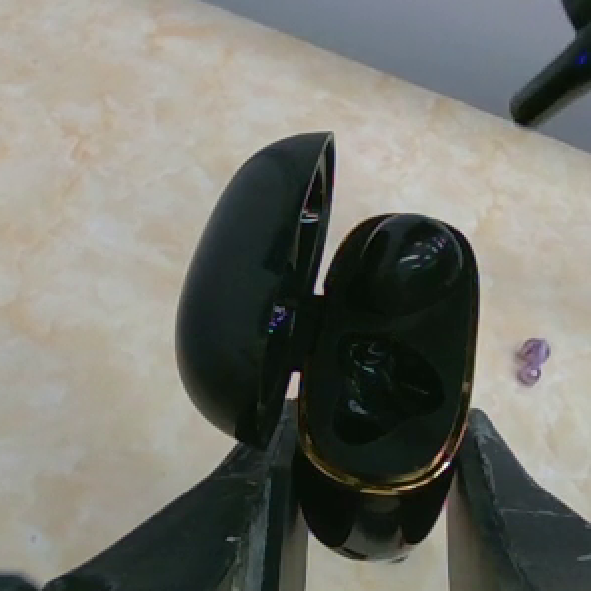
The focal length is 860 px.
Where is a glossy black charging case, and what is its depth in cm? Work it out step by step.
Pixel: (375, 339)
Edge pixels: (200, 243), (459, 438)
Apparent size = sqrt((459 - 200)^2 + (438 - 243)^2) = 324 px
Physical size ≈ 4.2 cm
Distance = focal length * physical size / apparent size = 860 * 4.2 / 324 = 11.1 cm
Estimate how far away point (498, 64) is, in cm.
77.6
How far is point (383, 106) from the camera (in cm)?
70.6
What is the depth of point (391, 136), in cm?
68.0
